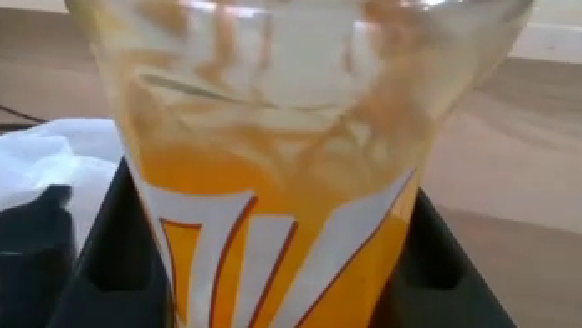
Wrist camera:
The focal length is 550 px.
Work out how far the point at (566, 86) is from the camera's viewpoint.
Approximately 41.2 cm.
How far from the camera would you say the point at (56, 61) is?
The point at (56, 61) sits about 48.9 cm away.
Length of the straight line joining the point at (546, 76) and the point at (89, 69)?
The distance is about 37.3 cm.
Depth reading at the point at (546, 76)?
41.3 cm, roughly.
How far is the point at (17, 292) from where the picture was taken?
Roughly 16.5 cm.
What's the length of the vector from the point at (509, 238) to the point at (566, 86)?
approx 11.7 cm
Range to the point at (517, 99)?
Close to 42.3 cm.
